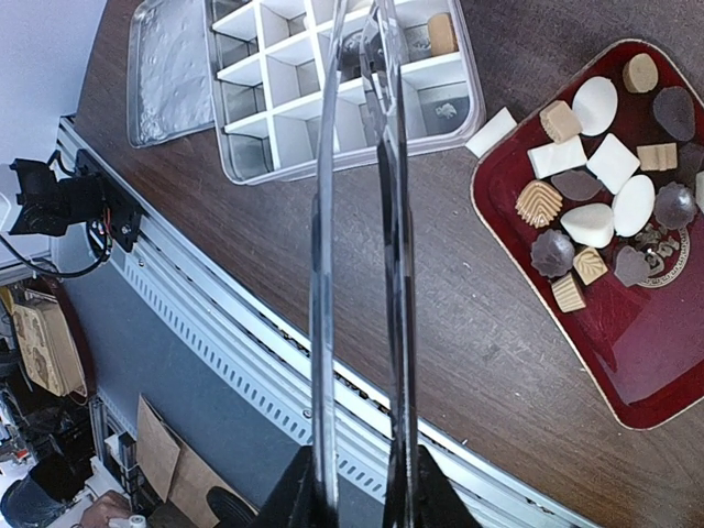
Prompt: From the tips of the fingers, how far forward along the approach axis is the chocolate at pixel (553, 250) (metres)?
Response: 0.132 m

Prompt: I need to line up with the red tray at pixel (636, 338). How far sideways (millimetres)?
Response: 197 mm to the right

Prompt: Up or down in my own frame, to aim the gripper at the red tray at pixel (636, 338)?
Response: down

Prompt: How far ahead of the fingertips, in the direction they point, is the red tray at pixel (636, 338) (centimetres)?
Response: 11.0 cm

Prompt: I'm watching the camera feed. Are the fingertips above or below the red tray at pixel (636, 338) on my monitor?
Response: below

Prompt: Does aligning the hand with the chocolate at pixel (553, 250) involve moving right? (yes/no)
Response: yes

